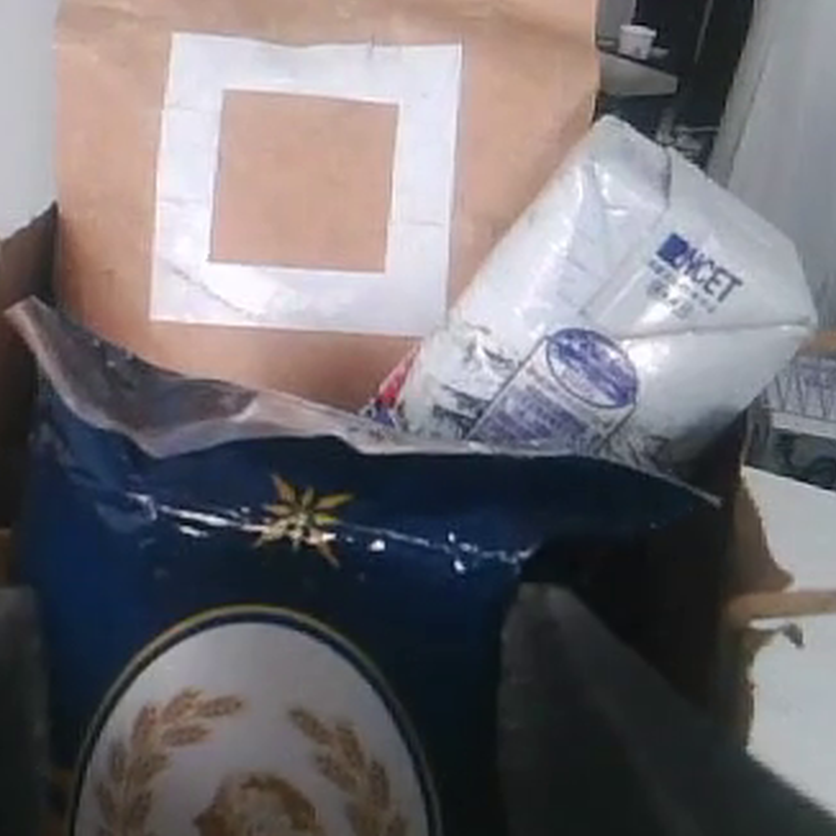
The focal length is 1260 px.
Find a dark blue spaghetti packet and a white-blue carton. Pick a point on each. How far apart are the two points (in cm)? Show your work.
Dark blue spaghetti packet: at (262, 555), depth: about 16.7 cm
White-blue carton: at (609, 321), depth: about 20.1 cm
Gap in the image plane: about 6.3 cm
Depth gap = 20.1 - 16.7 = 3.4 cm
Total distance = sqrt(gap in the image plane^2 + depth gap^2) = sqrt(6.3^2 + 3.4^2) = 7.2 cm
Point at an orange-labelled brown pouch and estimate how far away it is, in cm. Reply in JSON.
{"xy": [326, 67], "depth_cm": 28.4}
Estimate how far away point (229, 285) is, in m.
0.28
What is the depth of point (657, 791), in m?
0.08
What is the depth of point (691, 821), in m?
0.08
